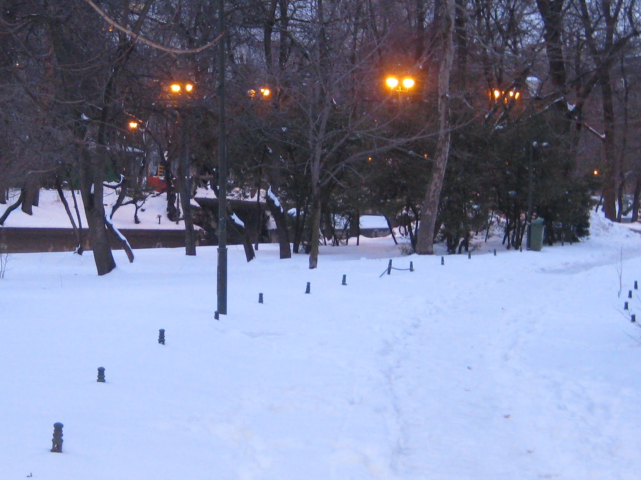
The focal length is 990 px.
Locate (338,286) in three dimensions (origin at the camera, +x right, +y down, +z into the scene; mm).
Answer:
(290, 776, 17053)

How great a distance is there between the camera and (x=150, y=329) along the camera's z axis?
11044 mm

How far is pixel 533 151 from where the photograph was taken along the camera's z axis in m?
32.8

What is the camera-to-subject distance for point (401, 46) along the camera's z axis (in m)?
32.2

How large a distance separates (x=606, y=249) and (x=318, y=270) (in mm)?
15750

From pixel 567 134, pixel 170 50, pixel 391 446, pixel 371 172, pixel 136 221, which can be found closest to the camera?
pixel 170 50

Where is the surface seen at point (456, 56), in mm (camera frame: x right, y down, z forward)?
(4867, -6647, 35952)

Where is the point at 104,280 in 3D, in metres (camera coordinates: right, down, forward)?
(-4.36, 0.82, 19.82)

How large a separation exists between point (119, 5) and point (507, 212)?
19.2m

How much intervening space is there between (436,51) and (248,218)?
8.46 m

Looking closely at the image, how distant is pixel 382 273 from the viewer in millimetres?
20074

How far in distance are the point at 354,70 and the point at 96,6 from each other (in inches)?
778

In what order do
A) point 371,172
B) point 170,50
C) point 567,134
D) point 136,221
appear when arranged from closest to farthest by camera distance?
point 170,50 → point 371,172 → point 567,134 → point 136,221

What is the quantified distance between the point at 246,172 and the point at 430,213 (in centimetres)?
534

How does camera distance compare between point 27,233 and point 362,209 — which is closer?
point 362,209

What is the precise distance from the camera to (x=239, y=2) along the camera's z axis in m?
27.1

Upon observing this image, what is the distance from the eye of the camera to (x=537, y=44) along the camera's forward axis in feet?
116

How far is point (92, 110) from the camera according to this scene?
2155 cm

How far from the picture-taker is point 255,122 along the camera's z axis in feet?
84.8

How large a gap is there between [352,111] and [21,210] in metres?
22.8

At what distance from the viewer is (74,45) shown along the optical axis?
20.1 m

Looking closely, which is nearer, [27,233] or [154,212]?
[27,233]

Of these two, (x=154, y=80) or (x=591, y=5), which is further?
(x=591, y=5)
